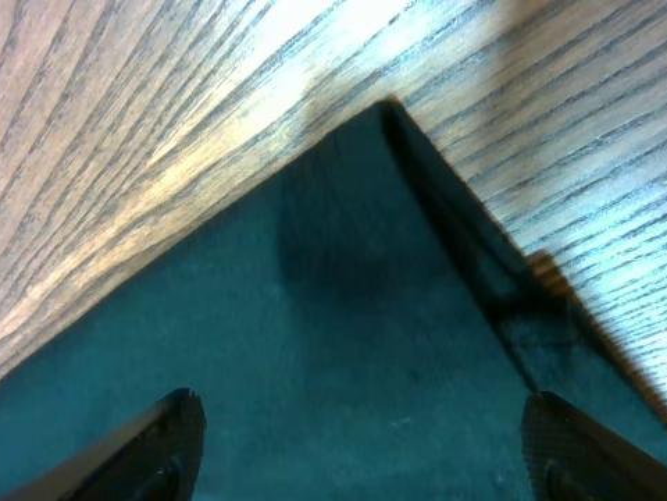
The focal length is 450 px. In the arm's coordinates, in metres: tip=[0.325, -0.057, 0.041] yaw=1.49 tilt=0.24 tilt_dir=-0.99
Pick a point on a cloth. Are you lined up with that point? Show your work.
Cloth: at (339, 320)
Where the gripper would land: (392, 280)
Offset right in the picture ≈ -0.017 m
Offset up in the picture ≈ -0.018 m
Picture right, in the arm's axes = (cos(yaw), sin(yaw)) = (cos(1.49), sin(1.49)) = (0.081, 0.997)
Picture up, in the arm's axes = (-sin(yaw), cos(yaw)) = (-0.997, 0.081)
Move = offset right × picture right + offset up × picture up = -0.017 × (0.081, 0.997) + (-0.018) × (-0.997, 0.081) = (0.017, -0.018) m
Target = tip + move = (0.325, -0.057) + (0.017, -0.018) = (0.342, -0.075) m
Distance to move = √(0.017² + (-0.018)²) = 0.025 m
Lined up (within 0.02 m)? 0.025 ≥ 0.02, so no
